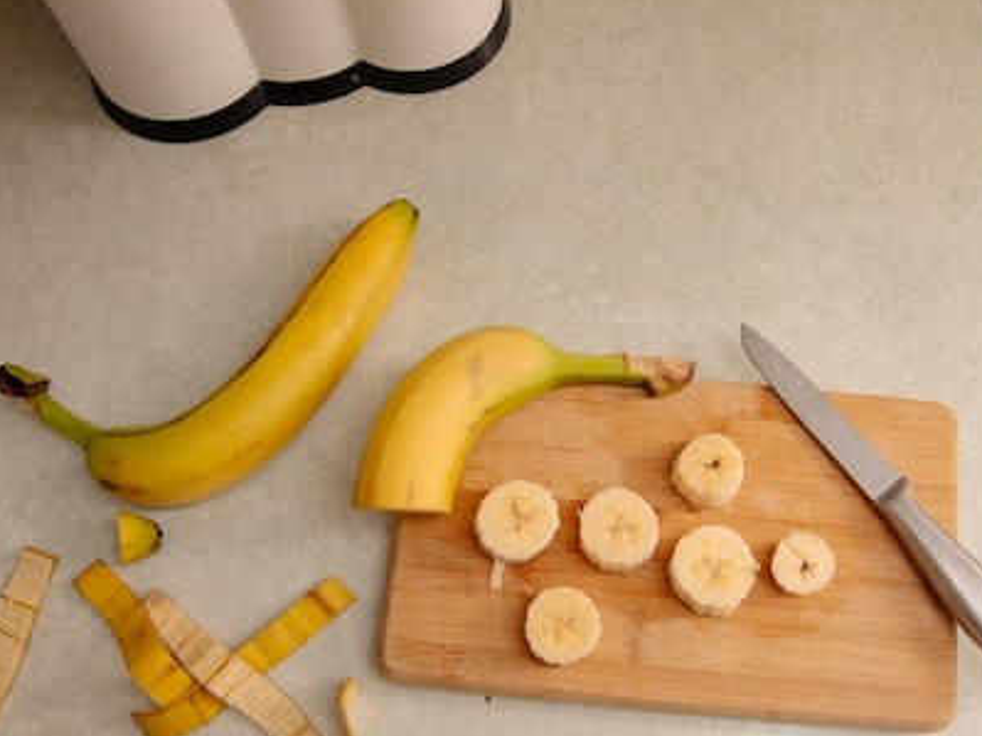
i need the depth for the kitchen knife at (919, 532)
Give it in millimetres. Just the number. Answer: 573
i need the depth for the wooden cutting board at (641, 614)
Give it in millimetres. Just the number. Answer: 581
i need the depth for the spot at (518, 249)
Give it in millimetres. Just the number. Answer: 659
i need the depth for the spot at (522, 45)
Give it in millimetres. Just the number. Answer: 694
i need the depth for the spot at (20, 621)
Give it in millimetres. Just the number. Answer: 599
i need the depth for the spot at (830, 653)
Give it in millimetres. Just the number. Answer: 577
